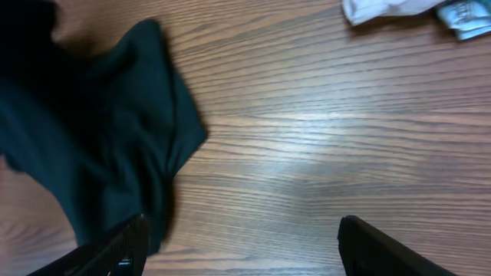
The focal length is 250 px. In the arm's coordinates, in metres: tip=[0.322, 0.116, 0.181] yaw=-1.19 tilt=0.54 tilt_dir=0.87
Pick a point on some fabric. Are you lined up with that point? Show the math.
Fabric: pixel (362, 11)
Going straight down, the gripper lands at: (289, 175)
Gap right in the picture: about 0.070 m
Gap up in the picture: about 0.157 m
Picture right, in the arm's axes = (cos(yaw), sin(yaw)) = (cos(-1.19), sin(-1.19)) = (0.372, -0.928)
Picture up, in the arm's axes = (-sin(yaw), cos(yaw)) = (0.928, 0.372)
Move = gap right * picture right + gap up * picture up = 0.070 * (0.372, -0.928) + 0.157 * (0.928, 0.372) = (0.172, -0.007) m
Goal = tip + move = (0.322, 0.116) + (0.172, -0.007) = (0.494, 0.109) m
Distance to move = sqrt(0.172^2 + (-0.007)^2) = 0.172 m
Lined up (within 0.02 m)? 0.172 >= 0.02, so no
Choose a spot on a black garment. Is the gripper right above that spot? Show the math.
Black garment: pixel (103, 134)
Going straight down, the gripper lands at: (289, 175)
Gap right in the picture: about -0.246 m
Gap up in the picture: about 0.046 m
Picture right, in the arm's axes = (cos(yaw), sin(yaw)) = (cos(-1.19), sin(-1.19)) = (0.372, -0.928)
Picture up, in the arm's axes = (-sin(yaw), cos(yaw)) = (0.928, 0.372)
Move = gap right * picture right + gap up * picture up = -0.246 * (0.372, -0.928) + 0.046 * (0.928, 0.372) = (-0.049, 0.245) m
Goal = tip + move = (0.322, 0.116) + (-0.049, 0.245) = (0.273, 0.361) m
Distance to move = sqrt((-0.049)^2 + 0.245^2) = 0.250 m
Lined up (within 0.02 m)? 0.250 >= 0.02, so no
